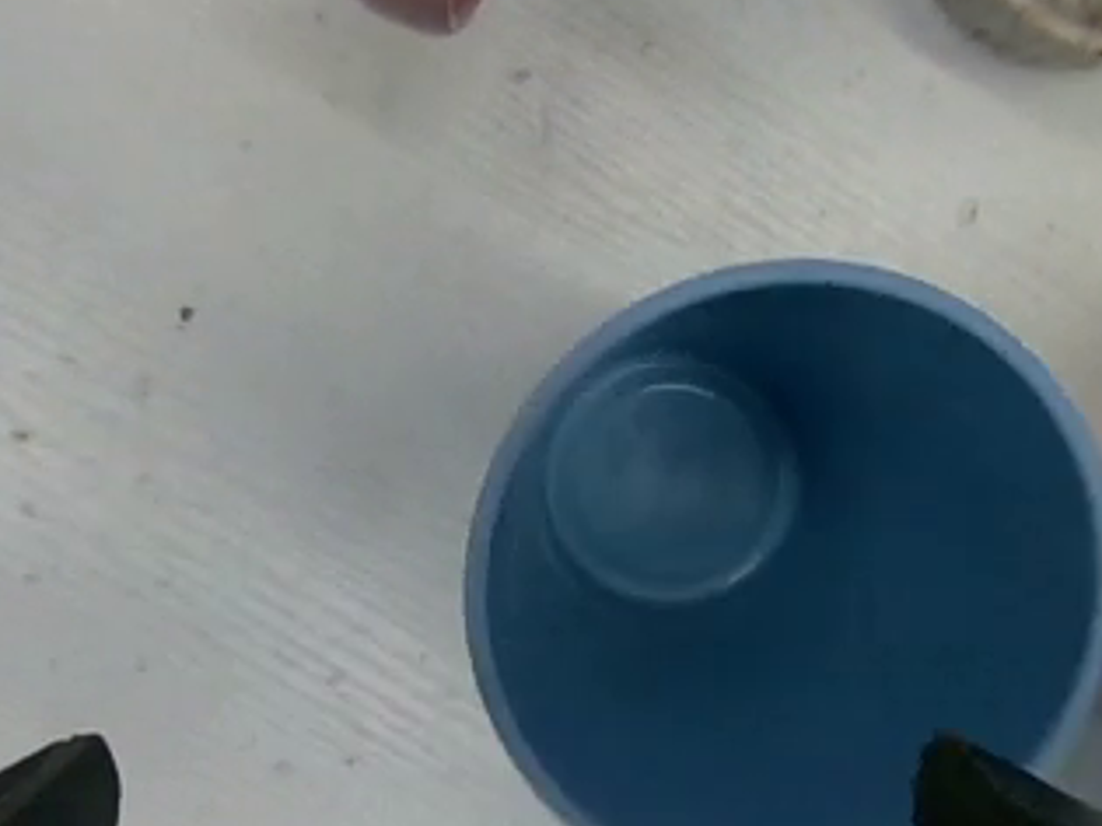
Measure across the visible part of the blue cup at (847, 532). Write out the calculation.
Physical span ~ 8.7 cm
Opposite edges: (511, 754), (1060, 392)
Span in pixels = sqrt((1060 - 511)**2 + (754 - 392)**2) = 658 px
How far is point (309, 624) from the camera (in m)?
0.312
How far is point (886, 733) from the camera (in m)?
0.218
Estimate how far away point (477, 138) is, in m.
0.293
